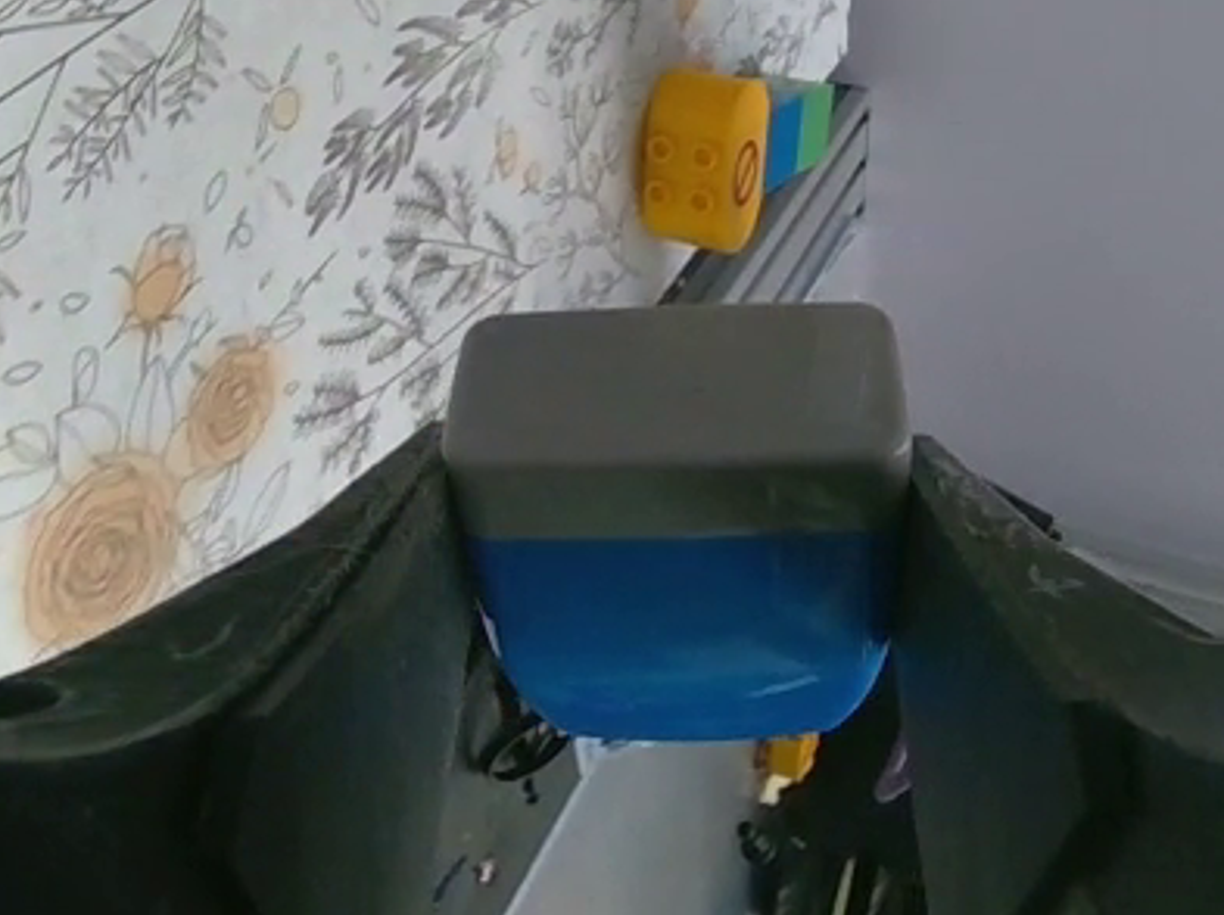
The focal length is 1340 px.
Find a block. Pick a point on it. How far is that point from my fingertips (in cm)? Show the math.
Where the fingertips would meet: at (678, 457), depth ≈ 14.9 cm
Block: at (705, 110), depth ≈ 46.1 cm
Ahead = object depth - fingertip depth = 46.1 - 14.9 = 31.2 cm
Right of the fingertips ≈ 0.5 cm
Down from the fingertips ≈ -8.0 cm
Total distance = √(ahead² + right² + down²) = √(31.2² + 0.5² + (-8.0)²) = 32.2 cm
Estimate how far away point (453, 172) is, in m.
0.353
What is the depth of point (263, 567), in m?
0.100
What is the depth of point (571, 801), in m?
0.530
